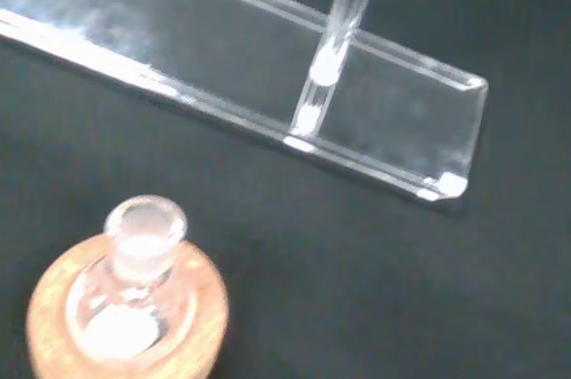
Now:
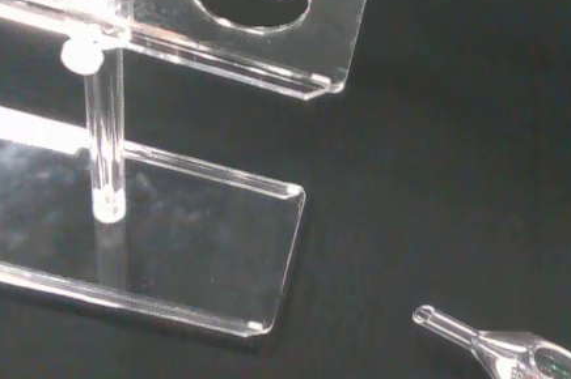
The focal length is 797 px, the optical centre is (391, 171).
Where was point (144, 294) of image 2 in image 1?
[355, 150]
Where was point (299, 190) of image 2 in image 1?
[481, 82]
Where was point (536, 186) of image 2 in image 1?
out of view
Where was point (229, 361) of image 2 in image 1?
[426, 215]
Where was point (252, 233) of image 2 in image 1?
[439, 113]
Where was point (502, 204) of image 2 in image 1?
out of view
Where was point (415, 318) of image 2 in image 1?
out of view
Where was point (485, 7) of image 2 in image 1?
out of view
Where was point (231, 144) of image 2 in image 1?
[417, 36]
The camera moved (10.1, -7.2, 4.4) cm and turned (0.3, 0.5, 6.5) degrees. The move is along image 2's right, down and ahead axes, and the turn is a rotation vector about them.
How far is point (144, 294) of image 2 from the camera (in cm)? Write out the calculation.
In image 1: (355, 150)
Lens distortion: small
Corrected for the turn = (355, 150) rotated by (-0.3, -0.5, -6.5) degrees = (346, 159)
Shift in x = 346 - 144 = 202 px
Pixels from centre = 346 - 391 = -45 px
Depth = (focal length × move right - pixels from centre × move ahead) / shift = (797 × 10.1 - (-45) × 4.4) / 202 = (8049.7 - (-198)) / 202 = 8247.7 / 202 = 40.8 cm
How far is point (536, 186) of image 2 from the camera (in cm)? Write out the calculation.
In image 1: out of view, so can't triangulate
Depth ≈ 53.2 cm
